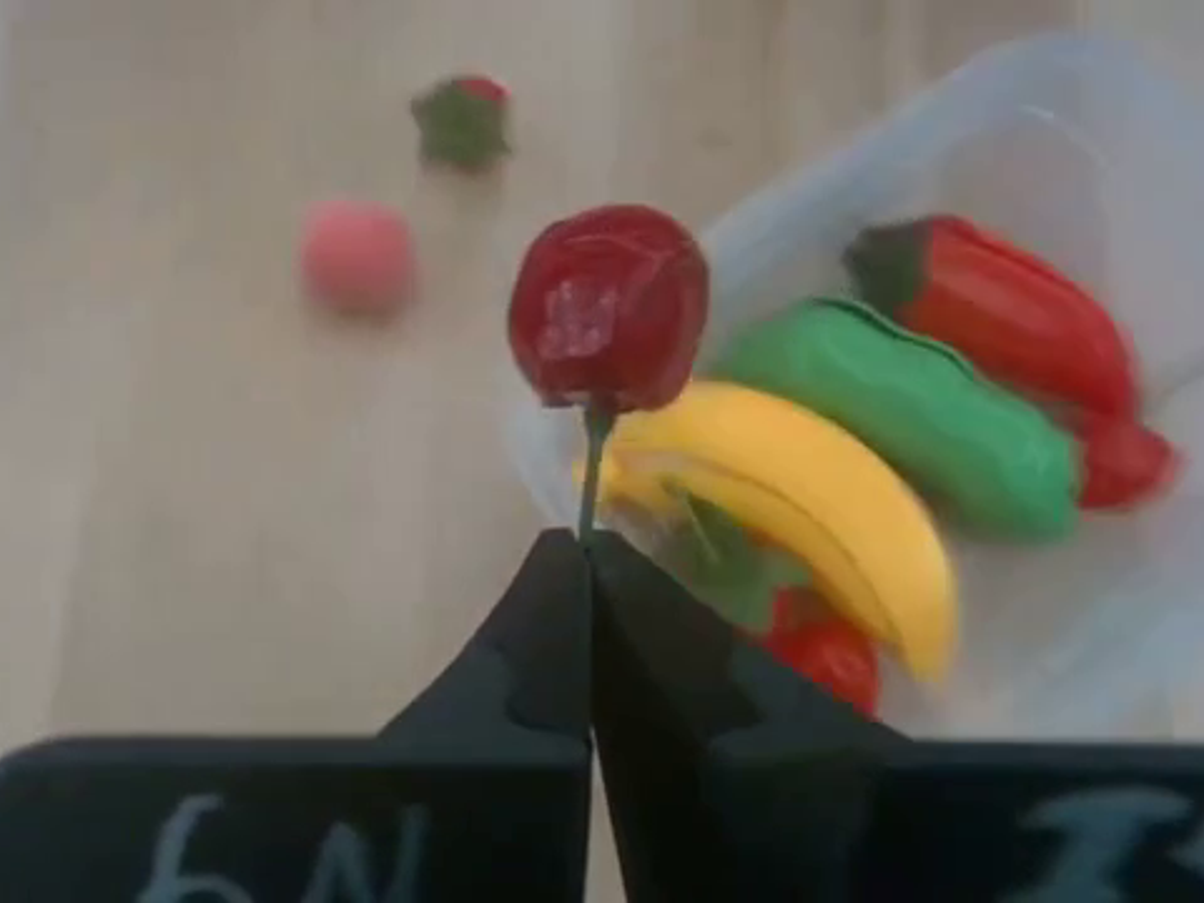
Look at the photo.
Would a 50 mm slot accommodate the red pepper located at x=951, y=279 widthwise?
yes
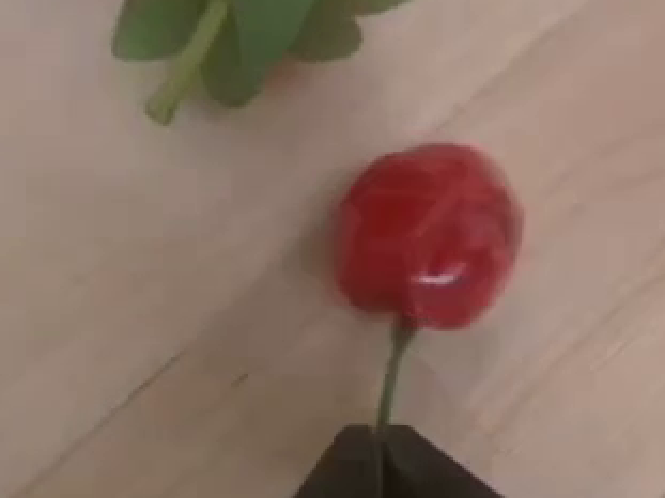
Would a 40 mm slot accommodate the red cherry located at x=430, y=216 widthwise?
yes
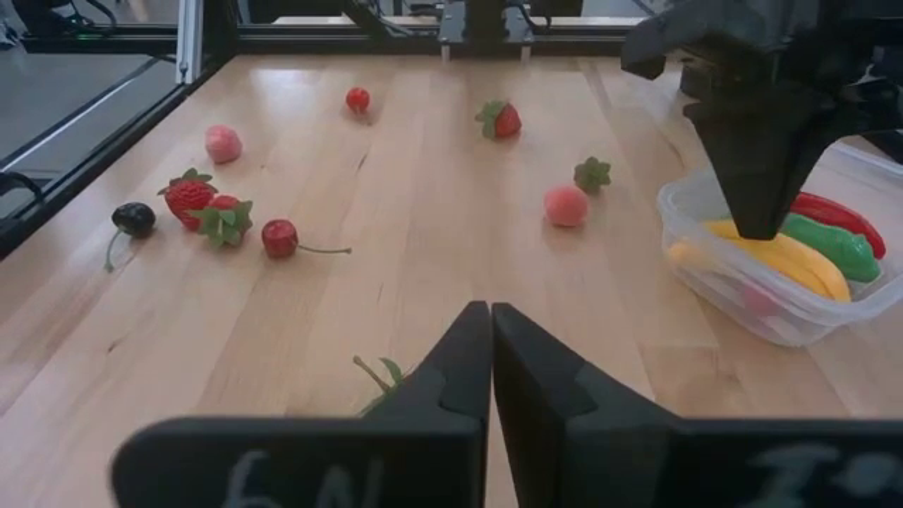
Would a 13 mm slot accommodate the berry located at x=566, y=198 widthwise?
no
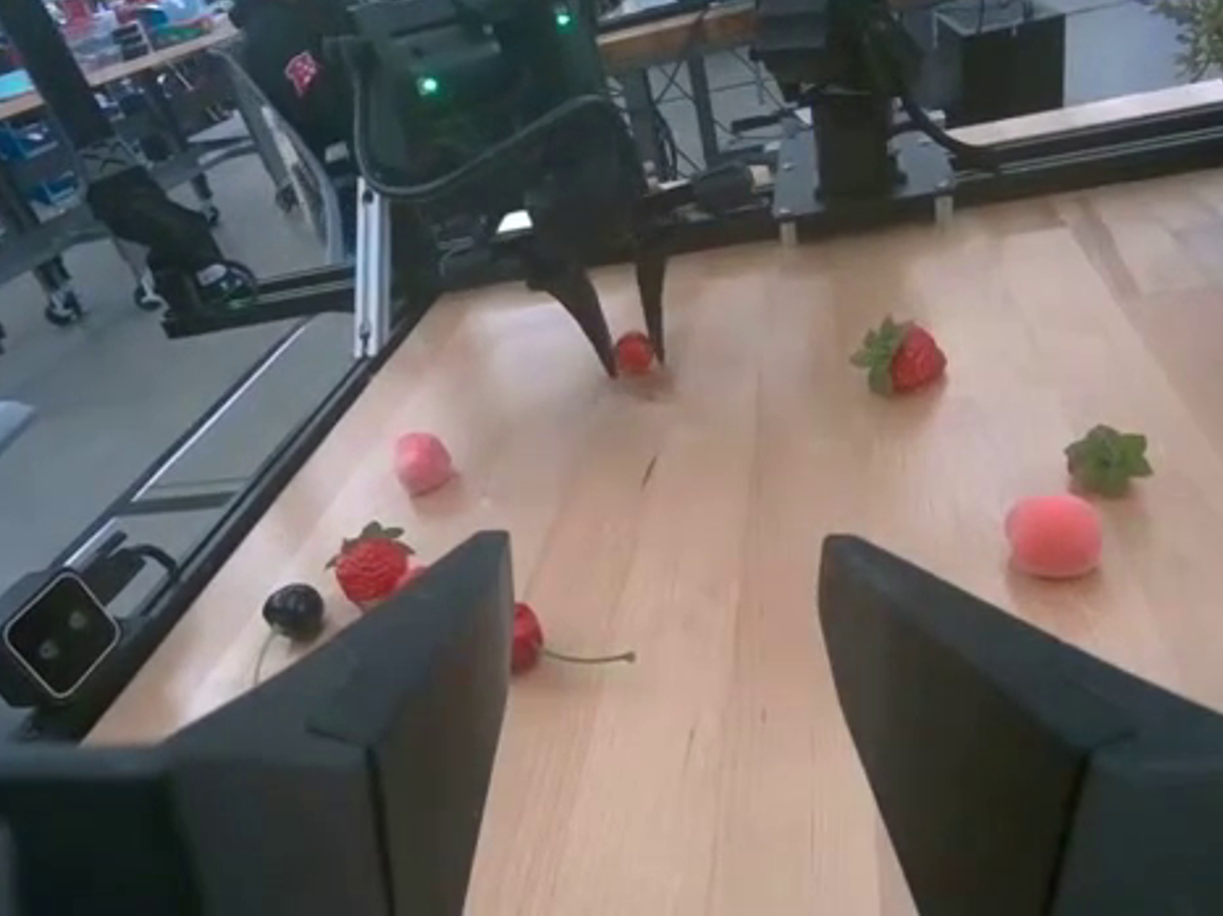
Would a 74 mm slot accommodate the strawberry located at x=898, y=353 widthwise?
yes
